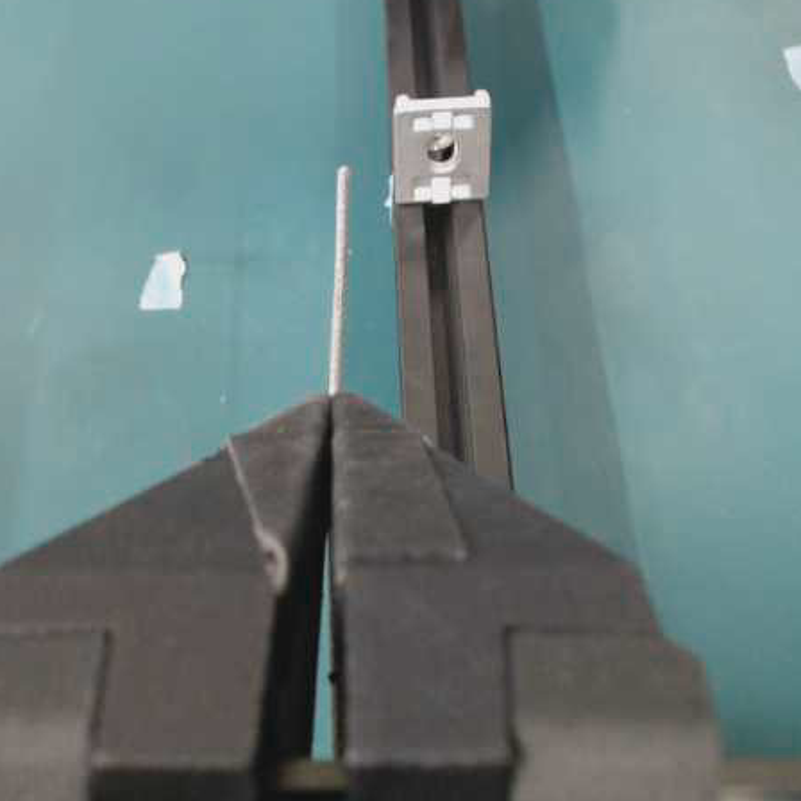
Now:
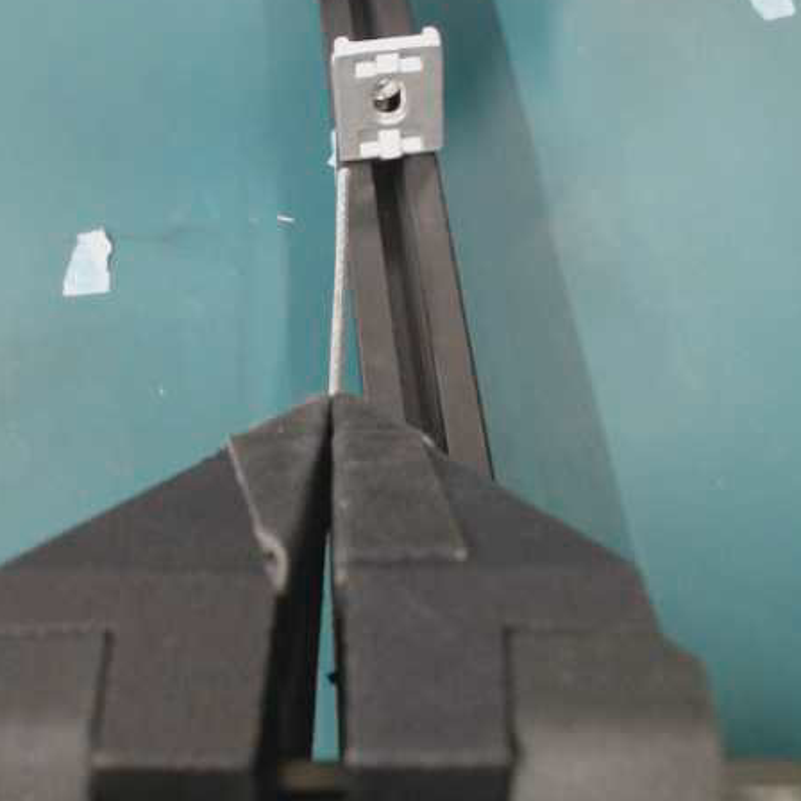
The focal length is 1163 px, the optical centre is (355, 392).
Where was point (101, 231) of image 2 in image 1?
[176, 253]
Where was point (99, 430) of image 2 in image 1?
[165, 431]
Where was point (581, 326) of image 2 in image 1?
[608, 363]
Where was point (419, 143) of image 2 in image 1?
[467, 191]
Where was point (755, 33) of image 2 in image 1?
[788, 102]
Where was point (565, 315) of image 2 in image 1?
[594, 352]
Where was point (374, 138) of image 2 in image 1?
[427, 184]
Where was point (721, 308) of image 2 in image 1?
[738, 354]
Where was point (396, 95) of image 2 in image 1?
[449, 147]
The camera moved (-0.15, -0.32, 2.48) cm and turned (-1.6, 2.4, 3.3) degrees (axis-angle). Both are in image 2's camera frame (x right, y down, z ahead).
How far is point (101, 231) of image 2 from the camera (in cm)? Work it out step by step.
Match in image 1: (176, 253)
Lens distortion: small
Without the rotation = (176, 253) rotated by (1.6, -2.4, -3.3) degrees = (116, 231)
Parallax in x = 116 − 101 = 15 px
Pixels from centre = 116 − 355 = -239 px
Depth = (focal length × move right − pixels from centre × move ahead) ÷ parallax = (1163 × (-0.15) − (-239) × 2.48) ÷ 15 = (-174.45 − (-592.72)) ÷ 15 = 418.27 ÷ 15 = 27.9 cm
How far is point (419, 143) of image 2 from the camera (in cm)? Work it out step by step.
Match in image 1: (467, 191)
Lens distortion: small
Without the rotation = (467, 191) rotated by (1.6, -2.4, -3.3) degrees = (406, 153)
Parallax in x = 406 − 419 = -13 px
Pixels from centre = 406 − 355 = 51 px
Depth = (focal length × move right − pixels from centre × move ahead) ÷ parallax = (1163 × (-0.15) − 51 × 2.48) ÷ (-13) = (-174.45 − 126.48) ÷ (-13) = -300.93 ÷ (-13) = 23.1 cm
